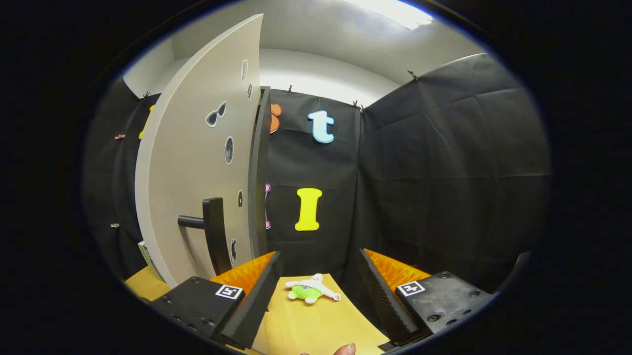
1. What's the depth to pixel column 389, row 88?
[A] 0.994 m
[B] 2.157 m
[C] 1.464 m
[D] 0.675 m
C
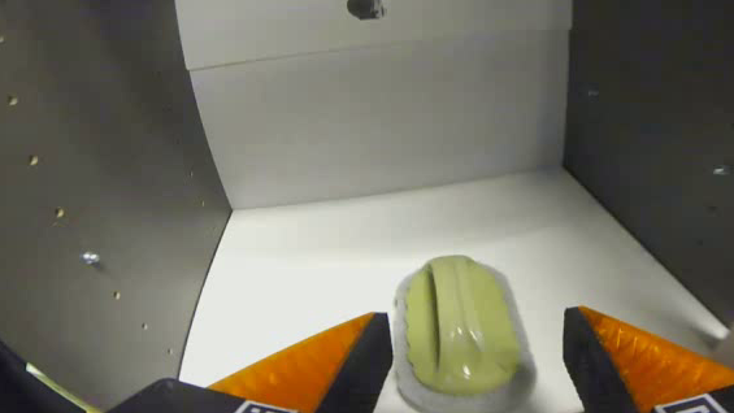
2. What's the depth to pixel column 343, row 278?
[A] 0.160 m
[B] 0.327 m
B
